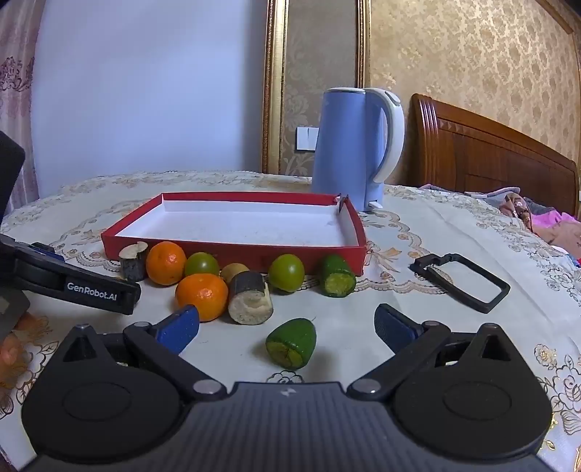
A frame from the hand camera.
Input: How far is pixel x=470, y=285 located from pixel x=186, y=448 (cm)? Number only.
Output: 33.0
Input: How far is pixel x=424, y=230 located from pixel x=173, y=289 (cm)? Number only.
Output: 39.1
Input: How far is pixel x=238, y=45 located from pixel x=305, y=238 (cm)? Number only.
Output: 97.3
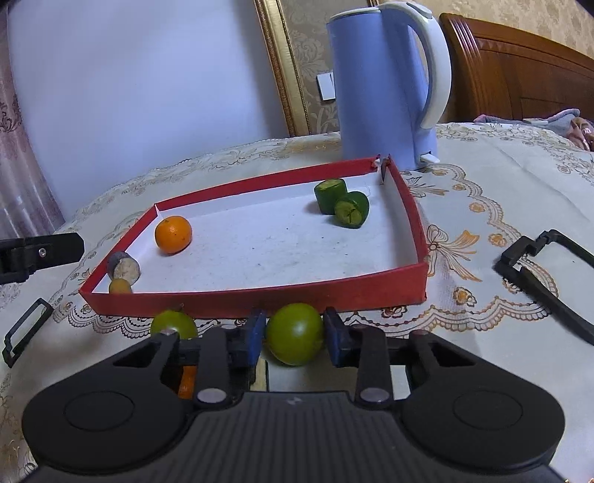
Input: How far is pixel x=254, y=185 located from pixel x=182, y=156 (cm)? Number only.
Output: 79.8
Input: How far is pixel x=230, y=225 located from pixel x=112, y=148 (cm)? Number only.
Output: 101.0
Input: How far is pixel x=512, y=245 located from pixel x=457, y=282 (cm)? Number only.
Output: 6.7
